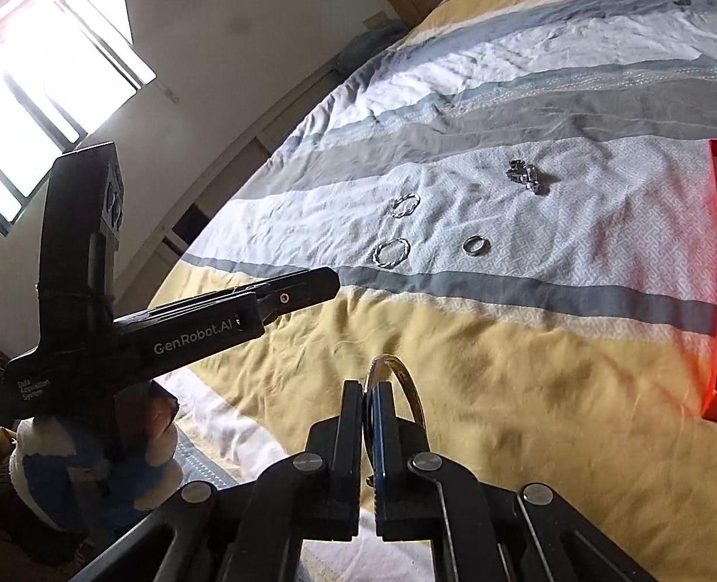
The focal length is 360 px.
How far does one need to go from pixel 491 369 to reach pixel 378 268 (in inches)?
6.96

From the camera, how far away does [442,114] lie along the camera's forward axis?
0.53 m

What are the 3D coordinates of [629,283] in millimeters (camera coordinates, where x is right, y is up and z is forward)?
(178, 6, 186)

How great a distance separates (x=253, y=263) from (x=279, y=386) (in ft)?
0.92

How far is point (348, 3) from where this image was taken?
5.211 ft

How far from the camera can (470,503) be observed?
0.06m

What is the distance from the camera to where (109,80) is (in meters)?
1.17

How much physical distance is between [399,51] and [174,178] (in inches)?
42.11

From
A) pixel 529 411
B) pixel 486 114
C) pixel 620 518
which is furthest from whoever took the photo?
pixel 486 114

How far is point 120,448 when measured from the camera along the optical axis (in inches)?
5.03

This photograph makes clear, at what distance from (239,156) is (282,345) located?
1.44 meters

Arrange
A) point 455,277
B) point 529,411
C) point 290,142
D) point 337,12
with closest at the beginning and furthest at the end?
1. point 529,411
2. point 455,277
3. point 290,142
4. point 337,12

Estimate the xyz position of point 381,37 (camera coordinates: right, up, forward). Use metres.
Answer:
(0.112, 1.352, 1.557)

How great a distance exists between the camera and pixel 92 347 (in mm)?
97

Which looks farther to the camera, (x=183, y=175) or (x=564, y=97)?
(x=183, y=175)

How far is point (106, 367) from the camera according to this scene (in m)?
0.10

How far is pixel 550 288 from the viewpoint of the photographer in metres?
0.23

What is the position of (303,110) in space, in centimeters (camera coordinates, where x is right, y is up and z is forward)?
(-29.6, 96.3, 172.3)

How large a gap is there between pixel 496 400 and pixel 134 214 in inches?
59.56

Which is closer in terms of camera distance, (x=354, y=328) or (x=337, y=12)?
(x=354, y=328)

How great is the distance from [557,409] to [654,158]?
9.62 inches

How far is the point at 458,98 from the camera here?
0.54 m

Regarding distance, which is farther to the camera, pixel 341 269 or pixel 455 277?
pixel 341 269
